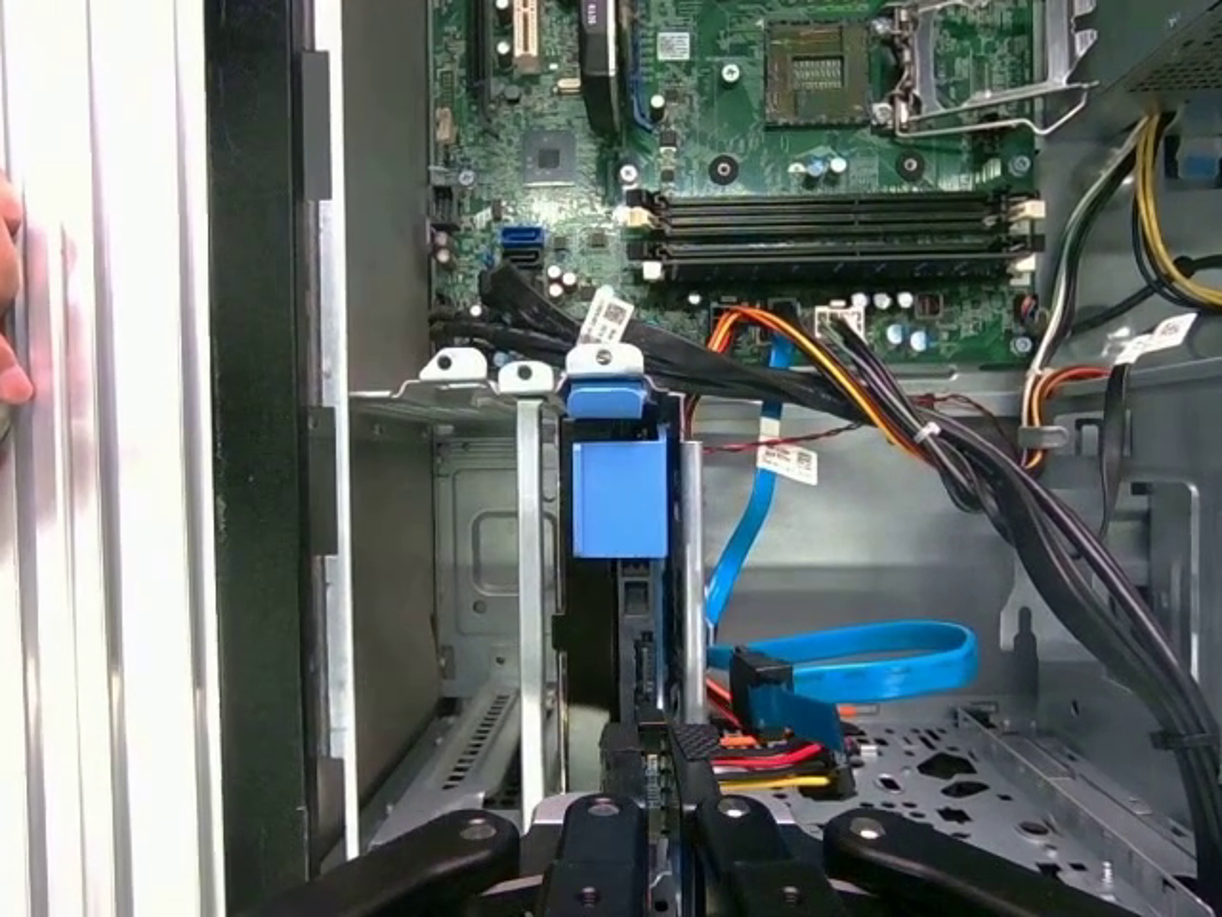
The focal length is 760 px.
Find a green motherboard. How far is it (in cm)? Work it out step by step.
Pixel: (718, 128)
Opposite edges: (434, 164), (1035, 187)
Span in the image = √((1035 − 434)² + (187 − 164)²) = 601 px
Actual span ≈ 24.4 cm
Distance = focal length × actual span / span in the image = 760 × 24.4 / 601 = 30.9 cm
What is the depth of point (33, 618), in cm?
34.3
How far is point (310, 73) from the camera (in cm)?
16.1
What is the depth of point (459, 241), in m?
0.311
